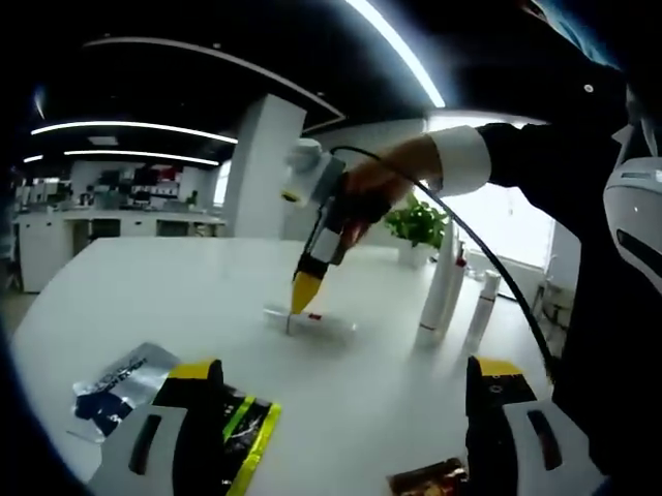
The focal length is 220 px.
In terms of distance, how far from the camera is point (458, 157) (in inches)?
8.44

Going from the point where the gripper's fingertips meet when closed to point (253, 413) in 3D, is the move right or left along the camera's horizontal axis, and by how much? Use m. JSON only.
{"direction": "left", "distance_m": 0.062}

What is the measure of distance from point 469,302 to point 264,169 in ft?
9.726

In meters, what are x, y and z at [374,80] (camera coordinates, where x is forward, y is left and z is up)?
(2.089, -0.437, 2.315)

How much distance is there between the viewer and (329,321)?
264mm

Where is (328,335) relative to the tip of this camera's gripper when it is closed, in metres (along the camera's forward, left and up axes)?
(0.135, 0.013, -0.042)

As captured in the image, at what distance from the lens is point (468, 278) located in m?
1.032

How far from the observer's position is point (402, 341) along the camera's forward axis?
0.953 feet

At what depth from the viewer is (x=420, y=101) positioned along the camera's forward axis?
234.6 cm

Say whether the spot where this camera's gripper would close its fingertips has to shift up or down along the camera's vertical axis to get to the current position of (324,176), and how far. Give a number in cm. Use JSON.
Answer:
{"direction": "up", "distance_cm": 14.4}

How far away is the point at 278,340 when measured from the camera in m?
0.242

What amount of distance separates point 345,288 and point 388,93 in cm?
307.8

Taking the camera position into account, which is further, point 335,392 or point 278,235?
point 278,235

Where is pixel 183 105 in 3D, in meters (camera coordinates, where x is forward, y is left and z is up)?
(2.431, 2.852, 2.799)

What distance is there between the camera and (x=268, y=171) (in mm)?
2804

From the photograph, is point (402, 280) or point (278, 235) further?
point (278, 235)

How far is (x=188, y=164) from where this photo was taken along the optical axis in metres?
4.493

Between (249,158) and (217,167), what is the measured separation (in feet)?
11.245

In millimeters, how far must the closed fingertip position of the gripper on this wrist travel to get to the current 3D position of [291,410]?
79

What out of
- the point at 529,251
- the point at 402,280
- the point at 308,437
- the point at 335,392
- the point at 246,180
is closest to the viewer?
the point at 308,437

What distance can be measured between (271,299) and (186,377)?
0.997 feet

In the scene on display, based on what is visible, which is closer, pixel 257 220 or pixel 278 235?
pixel 257 220

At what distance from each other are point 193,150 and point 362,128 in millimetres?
4586

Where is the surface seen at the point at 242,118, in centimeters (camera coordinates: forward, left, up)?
(323.0, 187.4, 270.4)

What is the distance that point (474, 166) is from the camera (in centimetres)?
21.5

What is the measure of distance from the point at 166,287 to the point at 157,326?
0.442 feet

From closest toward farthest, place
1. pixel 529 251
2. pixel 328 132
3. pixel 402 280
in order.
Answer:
pixel 402 280 → pixel 529 251 → pixel 328 132
